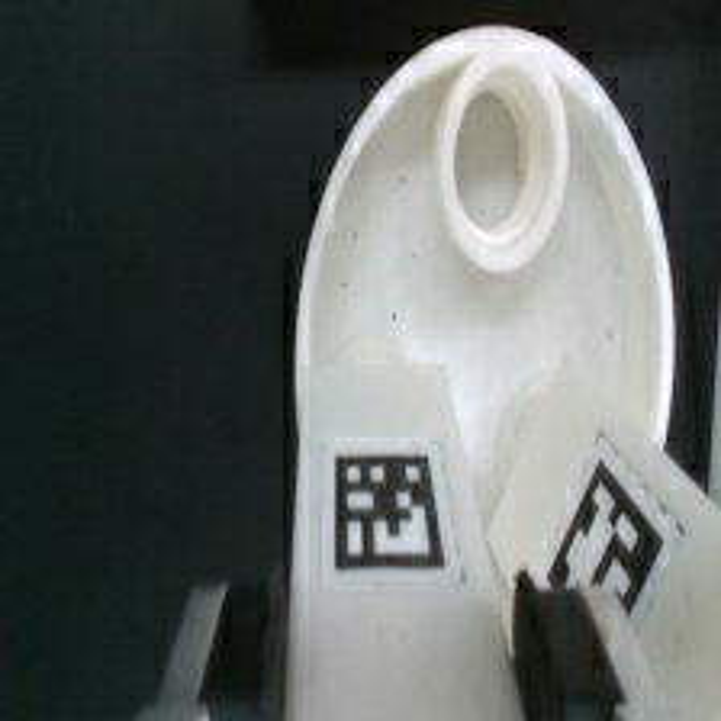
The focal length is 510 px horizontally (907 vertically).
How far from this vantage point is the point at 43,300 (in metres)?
0.162

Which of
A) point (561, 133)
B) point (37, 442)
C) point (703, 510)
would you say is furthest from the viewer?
point (37, 442)

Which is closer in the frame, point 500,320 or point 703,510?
point 703,510

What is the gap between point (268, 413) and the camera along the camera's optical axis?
0.549 ft

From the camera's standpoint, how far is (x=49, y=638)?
6.91 inches

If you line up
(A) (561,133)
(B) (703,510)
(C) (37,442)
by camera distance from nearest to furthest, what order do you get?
(B) (703,510) < (A) (561,133) < (C) (37,442)

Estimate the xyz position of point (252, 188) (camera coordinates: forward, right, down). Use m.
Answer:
(0.159, -0.035, -0.029)

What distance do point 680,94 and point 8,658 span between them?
0.806 ft

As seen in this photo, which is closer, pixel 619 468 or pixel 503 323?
pixel 619 468

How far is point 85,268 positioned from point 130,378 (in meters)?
0.023

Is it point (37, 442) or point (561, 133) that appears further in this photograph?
point (37, 442)

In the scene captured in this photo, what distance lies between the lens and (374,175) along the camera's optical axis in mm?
158

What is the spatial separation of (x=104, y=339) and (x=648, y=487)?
0.155m

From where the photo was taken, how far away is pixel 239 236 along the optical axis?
160 millimetres

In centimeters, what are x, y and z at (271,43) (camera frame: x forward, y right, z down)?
(15.3, -2.8, -5.3)

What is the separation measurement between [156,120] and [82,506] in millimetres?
77

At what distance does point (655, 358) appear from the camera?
0.156 meters

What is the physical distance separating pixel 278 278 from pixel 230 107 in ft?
0.106

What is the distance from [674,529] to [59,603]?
0.601 feet

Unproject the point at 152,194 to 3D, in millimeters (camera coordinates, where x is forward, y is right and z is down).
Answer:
(158, -66, -28)

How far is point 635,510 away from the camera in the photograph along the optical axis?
10.8 centimetres

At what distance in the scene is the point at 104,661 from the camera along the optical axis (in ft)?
0.581

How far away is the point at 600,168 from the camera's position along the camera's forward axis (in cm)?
15.8
